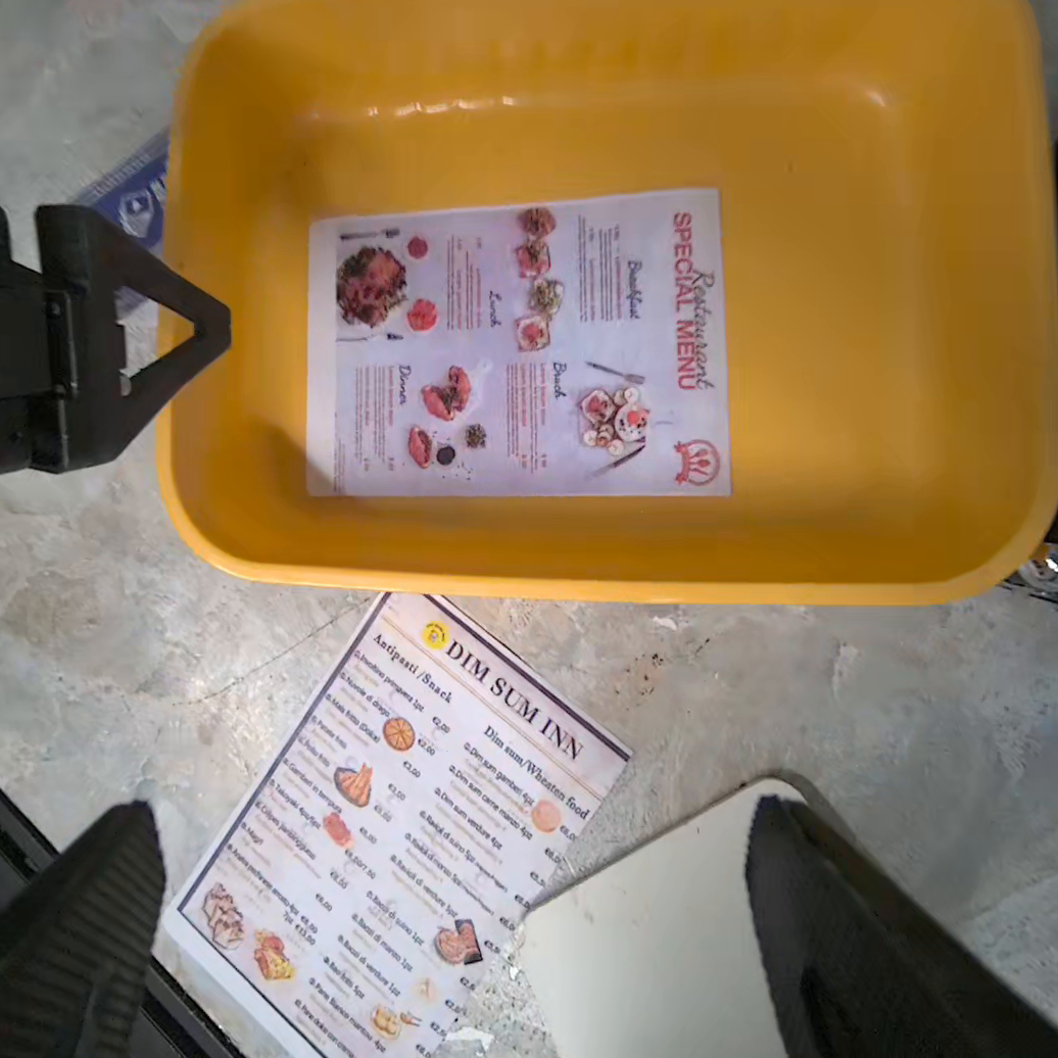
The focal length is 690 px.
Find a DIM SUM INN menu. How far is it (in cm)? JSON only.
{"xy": [351, 906], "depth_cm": 33.5}
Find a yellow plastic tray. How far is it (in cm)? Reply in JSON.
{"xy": [814, 71], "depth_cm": 33.0}
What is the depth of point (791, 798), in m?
0.31
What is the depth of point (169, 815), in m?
0.35
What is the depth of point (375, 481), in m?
0.35
